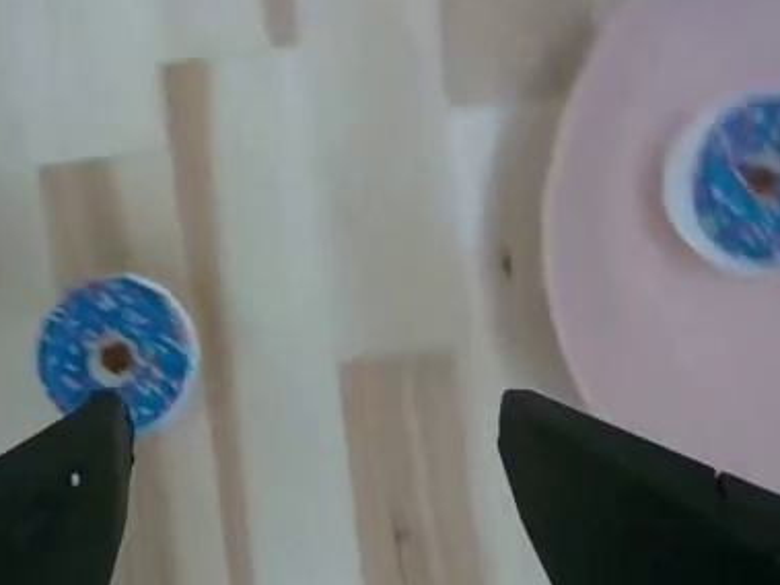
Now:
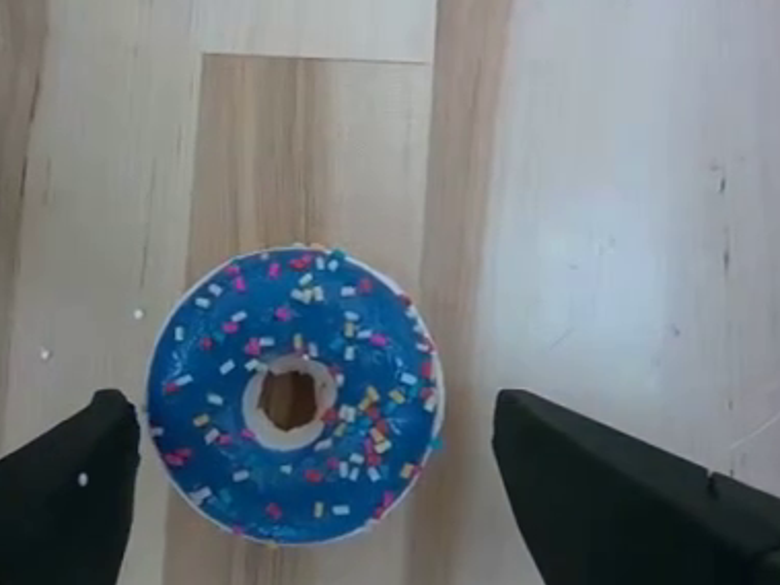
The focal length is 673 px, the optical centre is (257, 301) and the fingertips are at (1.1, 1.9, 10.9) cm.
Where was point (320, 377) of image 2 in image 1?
[135, 341]
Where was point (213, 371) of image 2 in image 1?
[68, 354]
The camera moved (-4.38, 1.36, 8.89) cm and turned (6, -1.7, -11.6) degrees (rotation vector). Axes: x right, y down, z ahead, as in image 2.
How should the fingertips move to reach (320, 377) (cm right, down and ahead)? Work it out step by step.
Match in image 1: (135, 341)
Lens distortion: small
Without the rotation = (135, 341) rotated by (-6, 1.7, 11.6) degrees = (142, 388)
Disparity in x = 142 - 320 = -178 px
Pixels from centre = 142 - 257 = -115 px
Depth = (focal length * move right - pixels from centre * move ahead) / disparity = (673 * (-4.38) - (-115) * 8.89) / (-178) = (-2947.74 - (-1022.35)) / (-178) = -1925.39 / (-178) = 10.8 cm
Right of the camera = (x - centre x) * depth / focal length = (320 - 257) * 10.8 / 673 = 1.0 cm
Down from the camera = (y - centre y) * depth / focal length = (377 - 301) * 10.8 / 673 = 1.2 cm
From the fingertips = (right, down, depth) - fingertips = (1.0, 1.2, 10.8) - (1.1, 1.9, 10.9) = (-0.1, -0.7, -0.1) cm
Would closing now pinch that exact spot? yes
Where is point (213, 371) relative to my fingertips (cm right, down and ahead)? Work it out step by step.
Match in image 1: (68, 354)
Lens distortion: small
Without the rotation = (68, 354) rotated by (-6, 1.7, 11.6) degrees = (73, 387)
Disparity in x = 73 - 213 = -140 px
Pixels from centre = 73 - 257 = -184 px
Depth = (focal length * move right - pixels from centre * move ahead) / disparity = (673 * (-4.38) - (-184) * 8.89) / (-140) = (-2947.74 - (-1635.76)) / (-140) = -1311.98 / (-140) = 9.4 cm
Right of the camera = (x - centre x) * depth / focal length = (213 - 257) * 9.4 / 673 = -0.6 cm
Down from the camera = (y - centre y) * depth / focal length = (371 - 301) * 9.4 / 673 = 1.0 cm
From the fingertips = (right, down, depth) - fingertips = (-0.6, 1.0, 9.4) - (1.1, 1.9, 10.9) = (-1.7, -0.9, -1.5) cm
Would closing now pinch that exact spot? maybe
